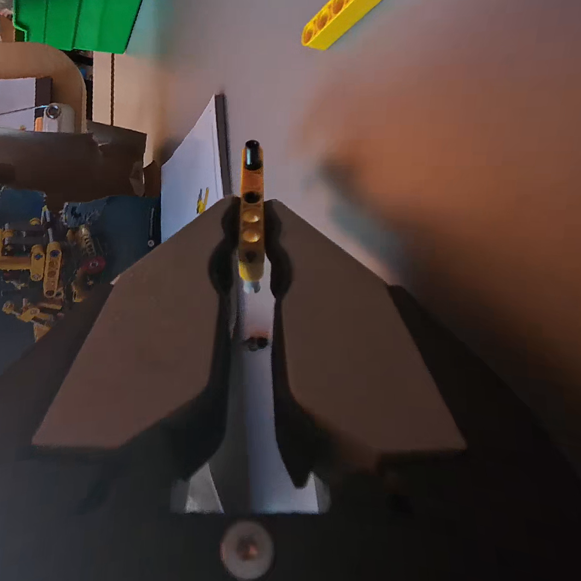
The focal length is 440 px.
**Question:** Is it the case that the spot at [350, 379] lies farther from the camera than the spot at [99, 0]? (Y/N)
**Answer:** N

**Question:** Give me the depth of the spot at [206, 144]. In meters, please. Use a full sentence.
**Answer:** The estimated depth of the spot at [206, 144] from the camera is 0.227 m.

**Question:** Tell me the distance from the camera to the spot at [125, 77]. In meters, please. Use a full sentence.
**Answer:** The distance from the camera to the spot at [125, 77] comes out to 0.414 m.

**Question:** Would you say the spot at [160, 305] or the spot at [228, 24] is farther from the camera? Use a full sentence.
**Answer:** Comparing the spot at [228, 24] and the spot at [160, 305], the more distant object is the spot at [228, 24].

**Question:** Tell me how far into the scene the spot at [43, 405] sits, measured from the camera. In meters, please. Use a full sentence.
**Answer:** From the viewpoint of this photo, the spot at [43, 405] is 0.069 m away.

